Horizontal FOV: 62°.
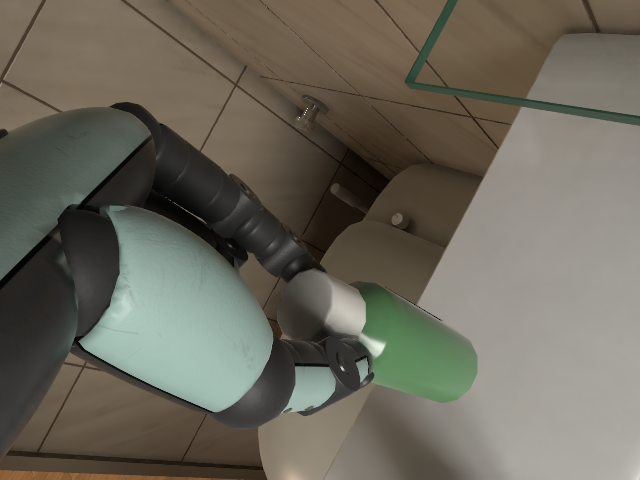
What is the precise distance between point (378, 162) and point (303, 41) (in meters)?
0.53

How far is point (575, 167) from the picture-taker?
365mm

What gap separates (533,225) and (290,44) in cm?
51.3

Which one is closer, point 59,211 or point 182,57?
point 59,211

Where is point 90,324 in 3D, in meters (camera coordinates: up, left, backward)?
(-0.012, 0.033, -0.076)

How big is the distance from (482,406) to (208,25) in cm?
76.1

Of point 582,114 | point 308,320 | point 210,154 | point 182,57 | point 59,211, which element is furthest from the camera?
point 210,154

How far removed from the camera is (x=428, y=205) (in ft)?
3.12

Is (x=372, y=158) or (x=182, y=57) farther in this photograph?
(x=372, y=158)

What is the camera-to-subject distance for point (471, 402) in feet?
1.16

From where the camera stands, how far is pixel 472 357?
0.629 ft

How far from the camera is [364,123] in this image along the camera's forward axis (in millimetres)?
964

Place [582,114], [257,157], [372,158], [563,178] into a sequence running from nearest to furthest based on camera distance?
[582,114]
[563,178]
[257,157]
[372,158]

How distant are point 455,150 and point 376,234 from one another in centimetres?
20.4

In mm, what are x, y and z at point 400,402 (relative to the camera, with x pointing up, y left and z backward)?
(-118, -58, -386)

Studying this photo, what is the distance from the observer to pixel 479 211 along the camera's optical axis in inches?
15.75

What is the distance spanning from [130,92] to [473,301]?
0.72 meters

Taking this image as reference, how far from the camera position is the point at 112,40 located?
84.4 centimetres

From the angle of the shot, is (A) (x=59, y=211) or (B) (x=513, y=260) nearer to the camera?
(A) (x=59, y=211)

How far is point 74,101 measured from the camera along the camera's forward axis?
2.748 feet

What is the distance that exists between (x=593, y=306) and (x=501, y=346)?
62 millimetres

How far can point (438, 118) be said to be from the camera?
0.74 m

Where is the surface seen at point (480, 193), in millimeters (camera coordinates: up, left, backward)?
(35, -122, -405)
